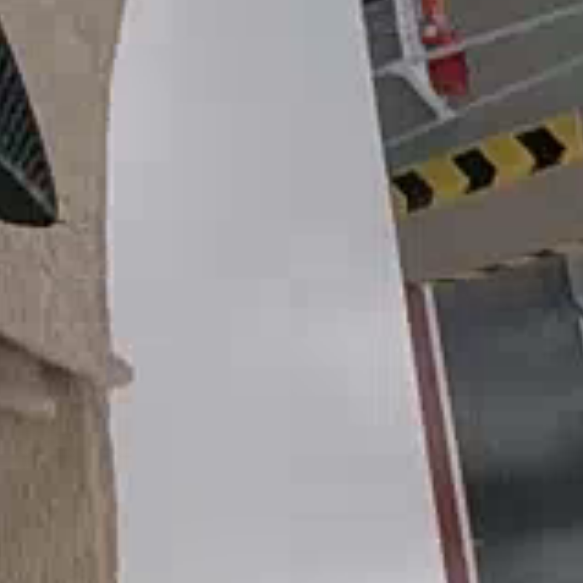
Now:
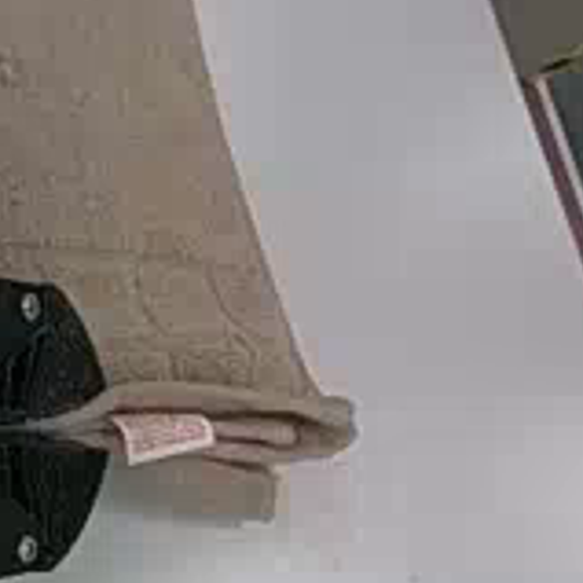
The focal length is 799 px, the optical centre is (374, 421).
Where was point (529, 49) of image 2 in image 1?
[424, 263]
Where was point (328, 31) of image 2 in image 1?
[275, 495]
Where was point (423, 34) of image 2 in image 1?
[359, 461]
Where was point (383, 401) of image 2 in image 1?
out of view
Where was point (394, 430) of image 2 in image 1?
out of view
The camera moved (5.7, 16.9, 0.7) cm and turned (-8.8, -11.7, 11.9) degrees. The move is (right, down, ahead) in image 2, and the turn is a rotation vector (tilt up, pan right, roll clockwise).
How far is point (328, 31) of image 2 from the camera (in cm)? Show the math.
In image 1: (275, 495)
Lens distortion: small
Without the rotation = (275, 495) rotated by (8.8, 11.7, -11.9) degrees = (443, 374)
Disparity in y = 374 - 31 = 343 px
Pixels from centre = 374 - 421 = -47 px
Depth = (focal length * move down - pixels from centre * move ahead) / disparity = (799 * 16.9 - (-47) * 0.7) / 343 = (13503.1 - (-32.9)) / 343 = 13536 / 343 = 39.5 cm
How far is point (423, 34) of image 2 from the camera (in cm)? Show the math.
In image 1: (359, 461)
Lens distortion: small
Without the rotation = (359, 461) rotated by (8.8, 11.7, -11.9) degrees = (519, 323)
Disparity in y = 323 - 34 = 289 px
Pixels from centre = 323 - 421 = -98 px
Depth = (focal length * move down - pixels from centre * move ahead) / disparity = (799 * 16.9 - (-98) * 0.7) / 289 = (13503.1 - (-68.6)) / 289 = 13571.7 / 289 = 47.0 cm
